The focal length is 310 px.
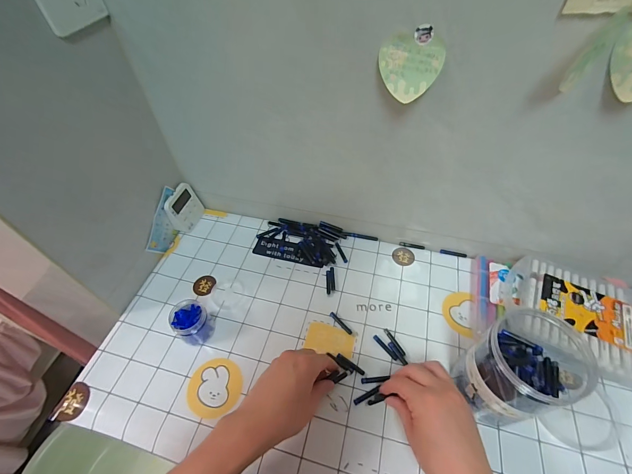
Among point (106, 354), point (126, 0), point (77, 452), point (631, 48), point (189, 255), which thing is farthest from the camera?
point (77, 452)

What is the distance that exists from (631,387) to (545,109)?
416 mm

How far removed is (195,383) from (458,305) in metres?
0.432

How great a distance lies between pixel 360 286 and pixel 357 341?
0.100 metres

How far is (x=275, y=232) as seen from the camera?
0.627 metres

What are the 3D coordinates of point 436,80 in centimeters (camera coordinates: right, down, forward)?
(14.3, -18.5, 36.7)

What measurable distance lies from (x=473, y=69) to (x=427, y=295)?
1.128 feet

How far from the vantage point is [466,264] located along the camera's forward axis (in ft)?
1.880

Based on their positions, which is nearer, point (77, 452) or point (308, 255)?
point (308, 255)

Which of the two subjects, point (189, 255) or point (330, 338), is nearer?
point (330, 338)

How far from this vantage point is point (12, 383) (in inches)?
31.21

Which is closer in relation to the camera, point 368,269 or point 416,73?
point 416,73

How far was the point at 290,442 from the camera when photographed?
0.402m

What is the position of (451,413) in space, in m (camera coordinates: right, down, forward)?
(0.146, 0.189, 0.333)

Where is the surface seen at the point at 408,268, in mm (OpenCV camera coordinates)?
(170, 58, 568)

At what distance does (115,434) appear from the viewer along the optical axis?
16.24 inches

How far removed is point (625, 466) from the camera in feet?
1.272

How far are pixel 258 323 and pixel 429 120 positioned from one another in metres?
0.395

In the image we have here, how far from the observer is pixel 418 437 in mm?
341

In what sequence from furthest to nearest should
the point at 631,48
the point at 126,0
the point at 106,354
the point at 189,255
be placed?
1. the point at 189,255
2. the point at 106,354
3. the point at 126,0
4. the point at 631,48

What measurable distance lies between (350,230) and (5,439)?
1.066 meters

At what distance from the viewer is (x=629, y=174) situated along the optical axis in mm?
417

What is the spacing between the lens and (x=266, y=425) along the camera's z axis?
1.058ft
